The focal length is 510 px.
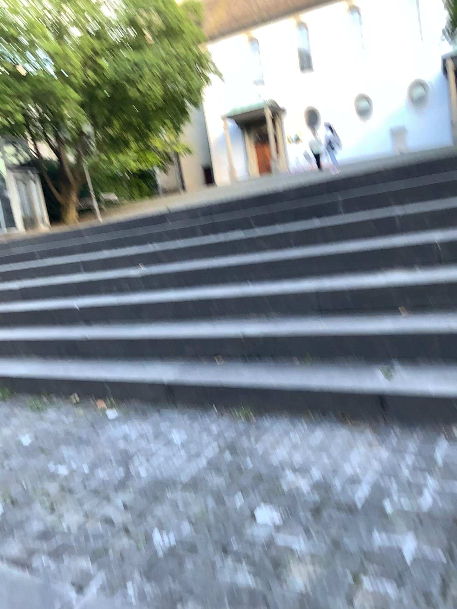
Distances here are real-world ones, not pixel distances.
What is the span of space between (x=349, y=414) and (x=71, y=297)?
295 centimetres

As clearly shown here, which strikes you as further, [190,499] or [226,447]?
[226,447]

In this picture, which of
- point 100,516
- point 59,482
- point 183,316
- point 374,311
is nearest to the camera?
point 100,516

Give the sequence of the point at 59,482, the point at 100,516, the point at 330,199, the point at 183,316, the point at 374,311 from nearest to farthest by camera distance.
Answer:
the point at 100,516 → the point at 59,482 → the point at 374,311 → the point at 183,316 → the point at 330,199

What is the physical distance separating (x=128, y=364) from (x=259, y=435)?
1236 millimetres

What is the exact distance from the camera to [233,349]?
287cm

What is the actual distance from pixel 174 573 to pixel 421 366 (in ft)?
4.44

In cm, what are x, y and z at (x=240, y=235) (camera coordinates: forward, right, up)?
(411, 11, 50)

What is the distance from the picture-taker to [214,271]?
3775 millimetres

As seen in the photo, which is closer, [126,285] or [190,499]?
[190,499]

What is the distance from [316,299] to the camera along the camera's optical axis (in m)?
2.92

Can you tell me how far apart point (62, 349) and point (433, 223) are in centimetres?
267

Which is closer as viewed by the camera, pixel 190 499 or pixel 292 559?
pixel 292 559

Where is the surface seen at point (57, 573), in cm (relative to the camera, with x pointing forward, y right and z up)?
(152, -51, -83)

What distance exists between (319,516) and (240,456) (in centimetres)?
55

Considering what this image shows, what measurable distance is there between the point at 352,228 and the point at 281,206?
0.93 m

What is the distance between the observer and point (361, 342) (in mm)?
2463

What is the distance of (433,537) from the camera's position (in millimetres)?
1416

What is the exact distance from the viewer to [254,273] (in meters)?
3.49

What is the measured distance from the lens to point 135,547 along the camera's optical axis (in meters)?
1.59

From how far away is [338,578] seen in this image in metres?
1.31

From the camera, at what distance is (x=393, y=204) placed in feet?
11.6

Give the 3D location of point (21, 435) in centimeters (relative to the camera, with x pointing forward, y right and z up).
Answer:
(275, -112, -75)
